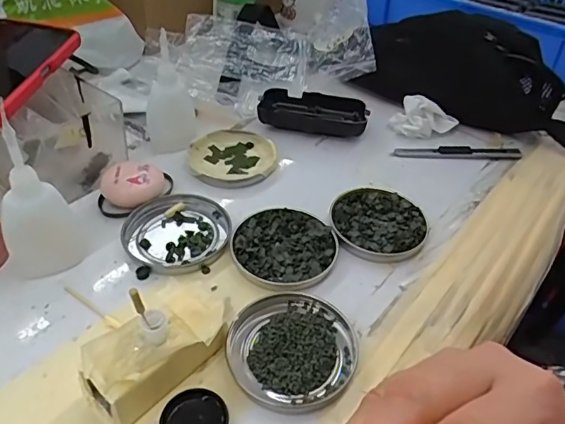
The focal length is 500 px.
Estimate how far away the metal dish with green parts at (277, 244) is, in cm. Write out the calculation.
Edge pixels: (229, 246), (338, 246)
Physical size ≈ 8.2 cm
Size in the image = 338 - 229 = 109 px
Depth = focal length · physical size / size in the image = 500 · 8.2 / 109 = 37.6 cm
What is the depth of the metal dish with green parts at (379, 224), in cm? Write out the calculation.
Edge pixels: (331, 224), (428, 224)
Physical size ≈ 7.9 cm
Size in the image = 428 - 331 = 97 px
Depth = focal length · physical size / size in the image = 500 · 7.9 / 97 = 40.7 cm
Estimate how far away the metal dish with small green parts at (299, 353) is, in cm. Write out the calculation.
Edge pixels: (225, 353), (358, 353)
Physical size ≈ 8.3 cm
Size in the image = 358 - 225 = 133 px
Depth = focal length · physical size / size in the image = 500 · 8.3 / 133 = 31.2 cm
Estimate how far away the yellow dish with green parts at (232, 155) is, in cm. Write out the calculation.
Edge pixels: (187, 157), (277, 157)
Physical size ≈ 8.4 cm
Size in the image = 277 - 187 = 90 px
Depth = focal length · physical size / size in the image = 500 · 8.4 / 90 = 46.7 cm
